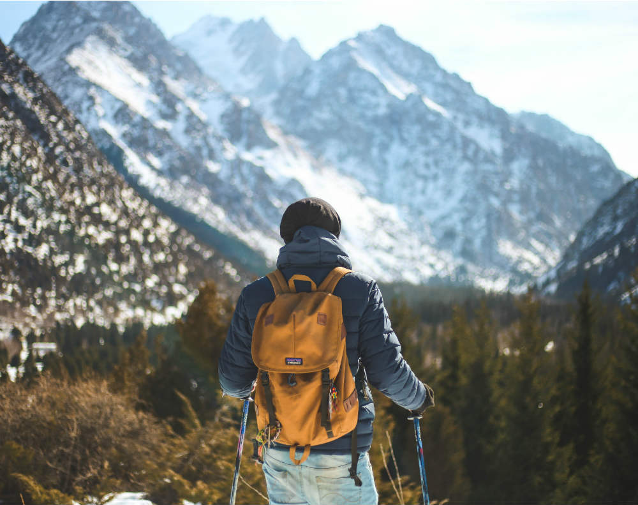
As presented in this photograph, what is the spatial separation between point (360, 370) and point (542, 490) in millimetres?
18987

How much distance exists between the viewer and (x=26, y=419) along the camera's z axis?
673 centimetres

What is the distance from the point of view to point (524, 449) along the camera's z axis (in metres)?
19.5

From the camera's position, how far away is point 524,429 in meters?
19.6

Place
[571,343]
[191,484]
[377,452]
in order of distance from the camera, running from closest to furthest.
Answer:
[191,484], [377,452], [571,343]

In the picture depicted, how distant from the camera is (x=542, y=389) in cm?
1975

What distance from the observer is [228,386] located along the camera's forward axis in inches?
141

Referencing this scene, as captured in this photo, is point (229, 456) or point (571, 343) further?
point (571, 343)

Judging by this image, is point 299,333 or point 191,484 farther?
point 191,484

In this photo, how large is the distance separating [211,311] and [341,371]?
864 inches

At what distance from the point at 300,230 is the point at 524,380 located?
19.2m

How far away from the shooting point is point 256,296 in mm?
3275

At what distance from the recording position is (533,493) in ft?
61.8

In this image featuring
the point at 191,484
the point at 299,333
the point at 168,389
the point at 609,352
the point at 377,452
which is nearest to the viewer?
the point at 299,333

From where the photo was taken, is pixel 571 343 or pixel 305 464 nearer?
pixel 305 464

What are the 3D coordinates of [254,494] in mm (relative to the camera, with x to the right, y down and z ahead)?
(-791, 2982, 6344)

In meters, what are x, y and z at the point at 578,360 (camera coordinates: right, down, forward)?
(10.42, 4.32, 20.61)

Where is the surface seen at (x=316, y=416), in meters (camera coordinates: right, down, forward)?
(-0.01, 0.97, 3.06)

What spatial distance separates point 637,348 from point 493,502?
9268mm

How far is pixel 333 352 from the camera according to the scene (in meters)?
2.99

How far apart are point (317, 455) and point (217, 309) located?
22.4 metres

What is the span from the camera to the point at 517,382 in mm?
20094

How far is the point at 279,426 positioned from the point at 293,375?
34 centimetres
